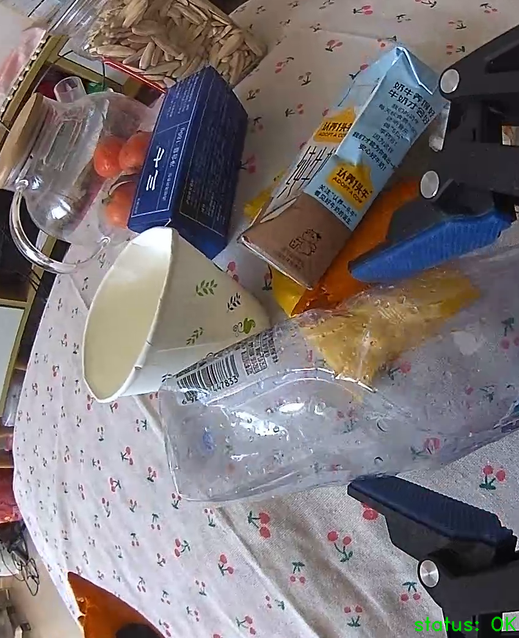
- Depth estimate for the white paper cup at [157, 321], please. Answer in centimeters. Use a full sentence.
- The distance between the lens and the white paper cup at [157, 321] is 15.0 cm.
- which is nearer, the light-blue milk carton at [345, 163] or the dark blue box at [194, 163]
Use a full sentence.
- Of the dark blue box at [194, 163] and the light-blue milk carton at [345, 163], the one nearer the lens is the light-blue milk carton.
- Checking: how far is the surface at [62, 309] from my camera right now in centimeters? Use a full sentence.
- The camera's distance to the surface at [62, 309] comes out to 37.1 cm.
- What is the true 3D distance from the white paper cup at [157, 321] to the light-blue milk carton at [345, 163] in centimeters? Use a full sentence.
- As the crow flies, the white paper cup at [157, 321] to the light-blue milk carton at [345, 163] is 10.0 cm.
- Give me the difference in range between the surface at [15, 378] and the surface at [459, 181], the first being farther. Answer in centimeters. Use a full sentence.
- Relative to the surface at [459, 181], the surface at [15, 378] is further back by 85.0 cm.
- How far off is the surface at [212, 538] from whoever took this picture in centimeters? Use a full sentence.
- Relative to the camera, the surface at [212, 538] sits at a depth of 21.5 cm.
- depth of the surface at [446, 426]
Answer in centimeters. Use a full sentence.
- Along the camera's viewing axis, the surface at [446, 426] is 9.5 cm out.
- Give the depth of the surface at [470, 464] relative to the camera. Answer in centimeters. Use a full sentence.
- The surface at [470, 464] lies at roughly 14.1 cm from the camera.
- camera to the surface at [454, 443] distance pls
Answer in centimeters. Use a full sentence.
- The surface at [454, 443] appears at a camera distance of 9.5 cm.
